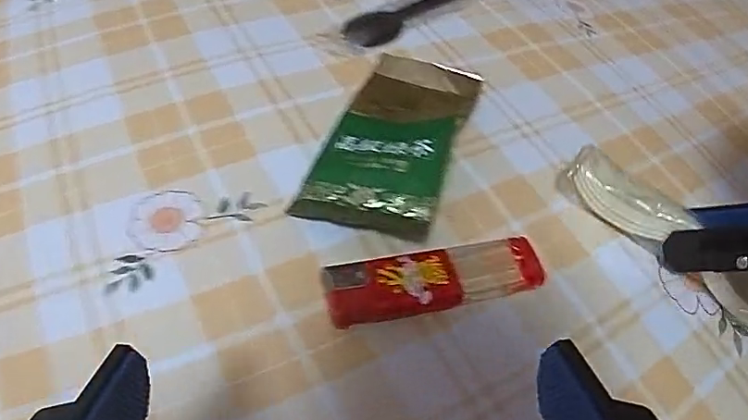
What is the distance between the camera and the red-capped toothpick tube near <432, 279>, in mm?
198mm from the camera.
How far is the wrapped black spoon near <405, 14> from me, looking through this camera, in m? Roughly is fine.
Around 0.33m.
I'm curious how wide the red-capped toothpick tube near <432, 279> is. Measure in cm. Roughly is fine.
The red-capped toothpick tube near <432, 279>: about 2cm.
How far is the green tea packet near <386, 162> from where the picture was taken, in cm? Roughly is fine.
Maybe 23cm.
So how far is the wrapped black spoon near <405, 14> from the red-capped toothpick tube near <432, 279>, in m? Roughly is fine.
I get 0.19m.
